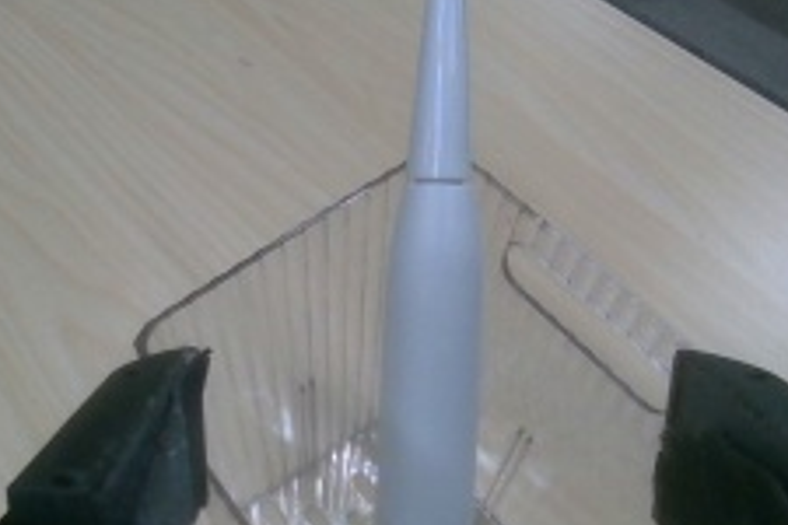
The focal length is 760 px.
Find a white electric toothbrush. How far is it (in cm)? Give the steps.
Location: (432, 295)
Opposite edges: (386, 340), (477, 343)
Size in pixels = √((477 - 386)² + (343 - 340)²) = 91 px
Real size ≈ 2.0 cm
Depth = focal length × real size / size in pixels = 760 × 2.0 / 91 = 16.7 cm
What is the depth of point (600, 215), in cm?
34.3
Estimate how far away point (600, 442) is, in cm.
19.5
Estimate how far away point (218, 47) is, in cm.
39.5
